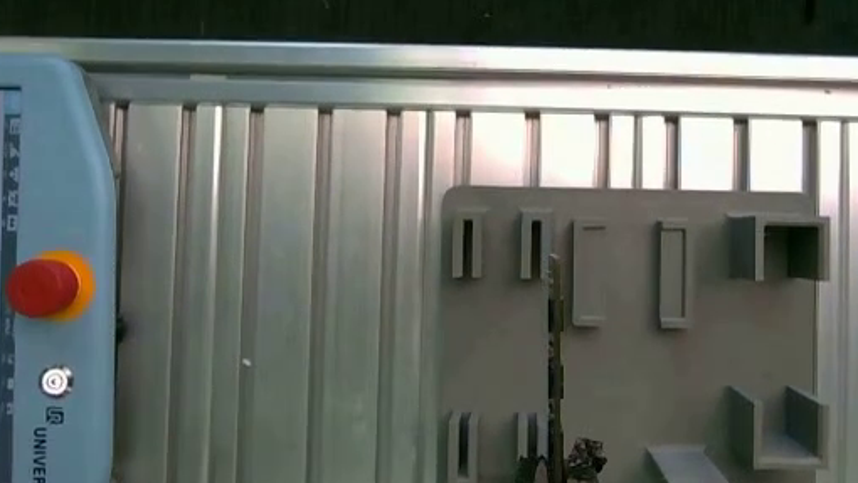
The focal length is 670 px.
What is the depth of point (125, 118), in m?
0.383
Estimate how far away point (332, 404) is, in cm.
37.4
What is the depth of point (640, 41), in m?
1.168
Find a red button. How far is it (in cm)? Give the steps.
Pixel: (44, 288)
Edges: (42, 260), (42, 317)
Span in the image = 317 - 260 = 57 px
True span ≈ 2.8 cm
Depth = focal length * true span / span in the image = 670 * 2.8 / 57 = 32.9 cm
